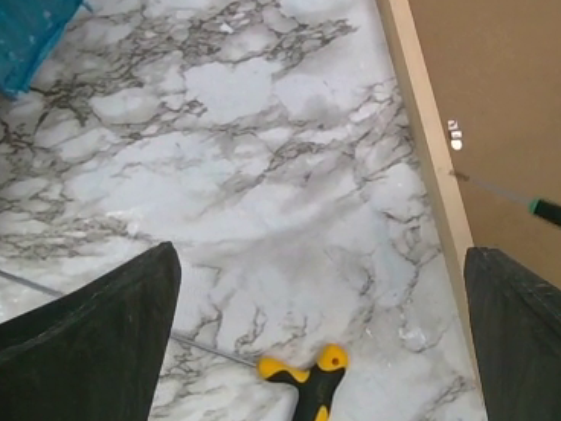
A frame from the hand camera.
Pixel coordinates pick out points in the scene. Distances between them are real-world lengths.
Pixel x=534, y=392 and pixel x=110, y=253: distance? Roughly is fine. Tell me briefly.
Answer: Close to 12 in.
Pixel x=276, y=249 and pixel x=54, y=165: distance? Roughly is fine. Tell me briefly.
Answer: Close to 6 in.
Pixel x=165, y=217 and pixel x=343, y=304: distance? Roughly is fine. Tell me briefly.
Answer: Close to 5 in.
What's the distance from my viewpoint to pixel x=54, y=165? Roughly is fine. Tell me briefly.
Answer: Roughly 15 in from the viewpoint.
